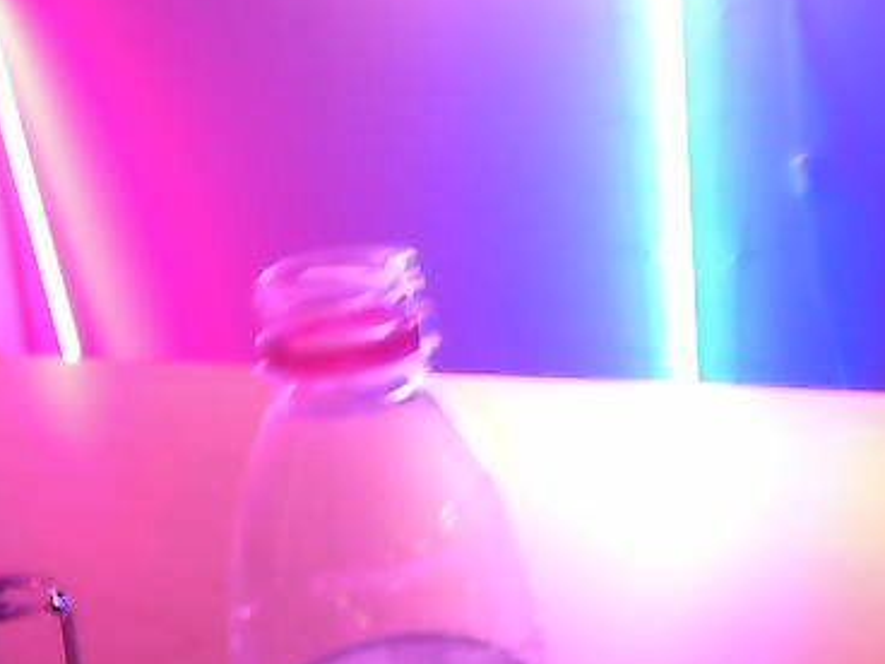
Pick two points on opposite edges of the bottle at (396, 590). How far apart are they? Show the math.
Real span ≈ 5.8 cm
Edge pixels: (234, 605), (522, 579)
Span in the image = √((522 - 234)² + (605 - 579)²) = 289 px
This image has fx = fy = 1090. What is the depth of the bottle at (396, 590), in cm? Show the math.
Distance = focal length · real span / span in the image = 1090 · 5.8 / 289 = 21.9 cm
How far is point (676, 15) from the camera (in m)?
1.820
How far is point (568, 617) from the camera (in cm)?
50.1
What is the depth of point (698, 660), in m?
0.456
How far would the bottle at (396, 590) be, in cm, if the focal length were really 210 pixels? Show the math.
Distance = focal length · real span / span in the image = 210 · 5.8 / 289 = 4.2 cm
